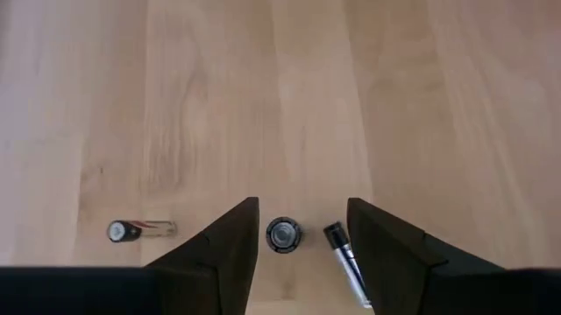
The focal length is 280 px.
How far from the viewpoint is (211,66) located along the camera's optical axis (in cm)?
19.0

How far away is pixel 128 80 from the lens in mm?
200

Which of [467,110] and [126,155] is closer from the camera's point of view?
[467,110]

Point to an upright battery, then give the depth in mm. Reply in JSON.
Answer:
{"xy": [284, 235], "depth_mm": 109}

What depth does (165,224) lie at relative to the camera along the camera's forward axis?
0.162 m

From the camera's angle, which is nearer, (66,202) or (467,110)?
(467,110)

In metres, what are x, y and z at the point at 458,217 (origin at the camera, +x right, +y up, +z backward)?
(0.089, -0.029, -0.143)

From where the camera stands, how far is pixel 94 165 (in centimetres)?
19.0

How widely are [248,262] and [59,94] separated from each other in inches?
8.51

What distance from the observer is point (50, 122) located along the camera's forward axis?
206 millimetres

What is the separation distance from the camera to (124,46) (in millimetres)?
208

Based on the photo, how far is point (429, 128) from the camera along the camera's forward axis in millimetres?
155

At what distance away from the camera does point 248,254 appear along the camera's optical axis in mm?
83

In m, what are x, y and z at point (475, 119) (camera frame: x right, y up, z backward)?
(0.104, 0.022, -0.152)

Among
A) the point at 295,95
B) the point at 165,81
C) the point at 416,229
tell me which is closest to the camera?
the point at 416,229

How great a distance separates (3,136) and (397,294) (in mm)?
281

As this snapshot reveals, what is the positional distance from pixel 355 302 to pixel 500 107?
12.9 centimetres

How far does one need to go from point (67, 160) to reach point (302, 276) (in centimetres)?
17.8
